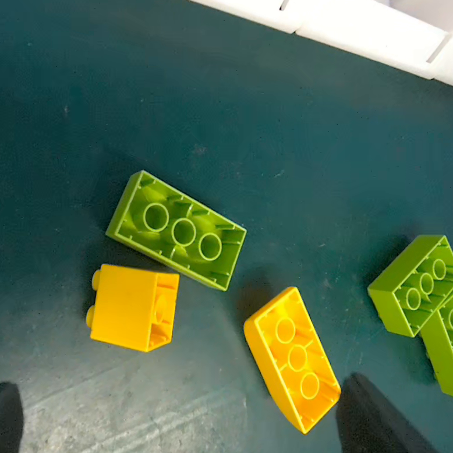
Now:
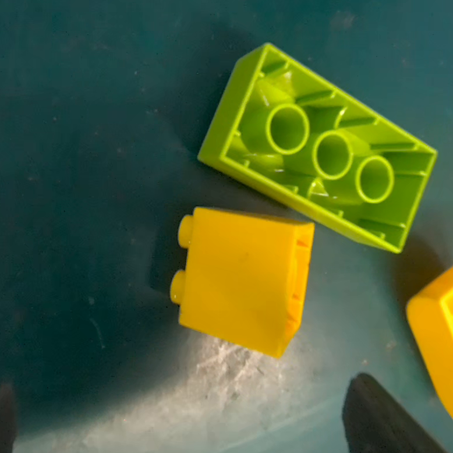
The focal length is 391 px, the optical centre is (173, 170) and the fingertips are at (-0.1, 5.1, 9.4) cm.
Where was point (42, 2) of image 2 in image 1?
[13, 141]
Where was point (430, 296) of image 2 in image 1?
[250, 319]
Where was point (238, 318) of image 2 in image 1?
[127, 334]
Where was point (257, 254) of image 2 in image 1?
[136, 292]
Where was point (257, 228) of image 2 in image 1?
[136, 276]
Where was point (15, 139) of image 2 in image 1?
out of view
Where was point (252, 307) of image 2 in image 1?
[133, 323]
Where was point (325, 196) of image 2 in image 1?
[183, 257]
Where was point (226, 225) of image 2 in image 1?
[119, 275]
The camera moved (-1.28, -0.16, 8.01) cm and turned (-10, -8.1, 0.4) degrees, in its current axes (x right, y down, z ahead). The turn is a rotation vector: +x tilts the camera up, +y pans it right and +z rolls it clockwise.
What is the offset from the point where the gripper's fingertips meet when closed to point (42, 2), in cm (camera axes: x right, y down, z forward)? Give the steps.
Same point in image 1: (13, 141)
Lens distortion: small, but non-square pixels can throw off triangulation
Estimated depth: about 10.9 cm
Right of the camera: about -3.7 cm
Down from the camera: about -4.4 cm
From the fingertips = (right, down, depth) - fingertips = (-3.7, -4.4, 10.9) - (-0.1, 5.1, 9.4) = (-3.6, -9.5, 1.5) cm
Would closing now pinch that exact spot? no
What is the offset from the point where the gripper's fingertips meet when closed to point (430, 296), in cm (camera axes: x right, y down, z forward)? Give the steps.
Same point in image 1: (250, 319)
Lens distortion: small
Corrected for the turn = (250, 319) rotated by (10, 8.1, -0.4) degrees = (305, 248)
Parallax in x = 305 - 430 = -125 px
Pixels from centre = 305 - 173 = 132 px
Depth = (focal length * move right - pixels from centre * move ahead) / parallax = (391 * (-1.28) - 132 * 8.01) / (-125) = (-500.48 - 1057.32) / (-125) = -1557.8 / (-125) = 12.5 cm
Right of the camera: about 8.2 cm
Down from the camera: about 3.7 cm
From the fingertips = (right, down, depth) - fingertips = (8.2, 3.7, 12.5) - (-0.1, 5.1, 9.4) = (8.3, -1.4, 3.1) cm
Would closing now pinch that exact spot? no
